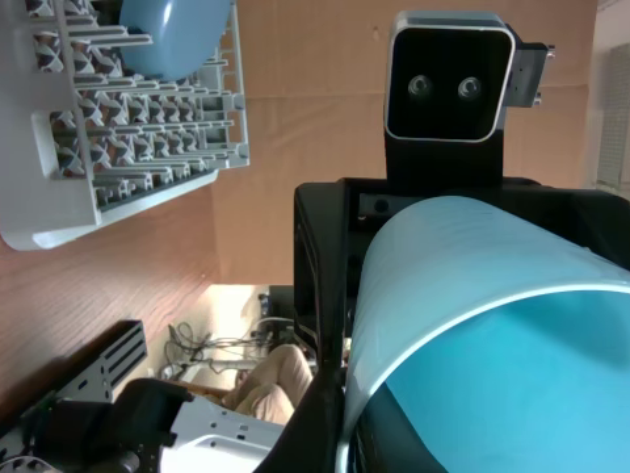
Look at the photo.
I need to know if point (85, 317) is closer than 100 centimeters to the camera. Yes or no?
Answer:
Yes
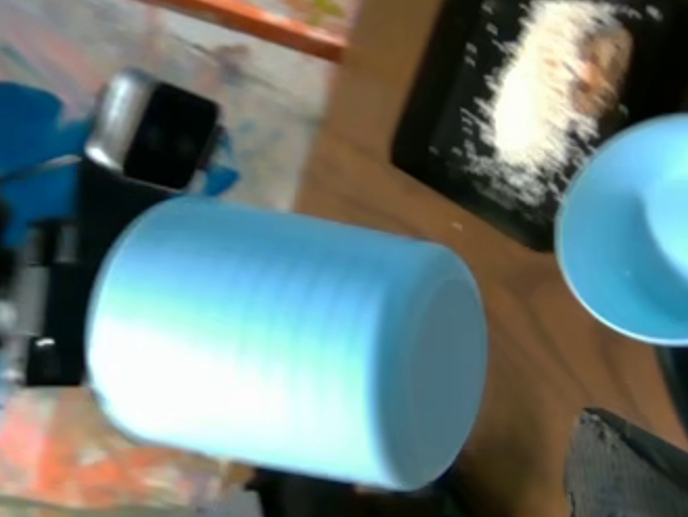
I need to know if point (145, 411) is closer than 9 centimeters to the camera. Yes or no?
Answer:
No
